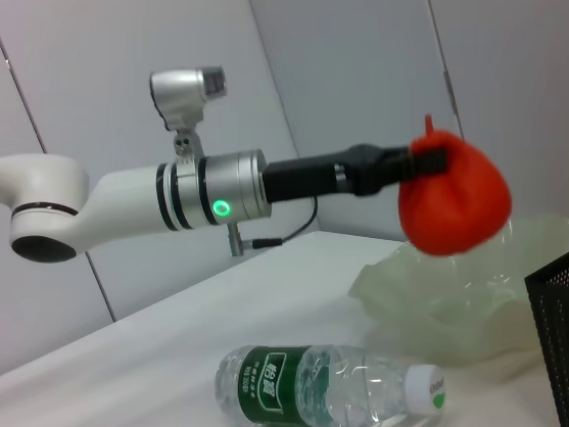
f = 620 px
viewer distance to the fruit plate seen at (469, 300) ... 60 centimeters.
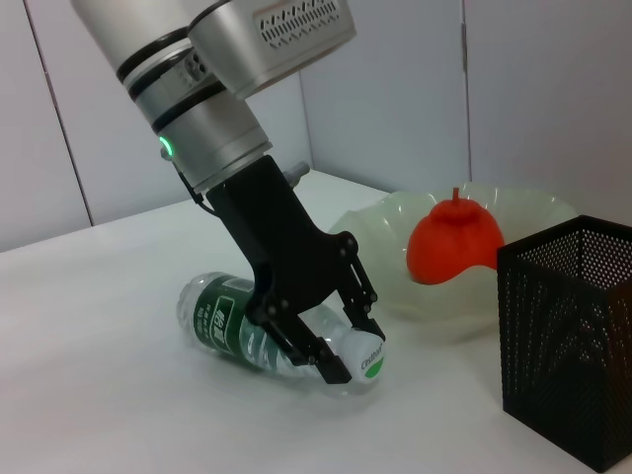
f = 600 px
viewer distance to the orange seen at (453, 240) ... 51 centimeters.
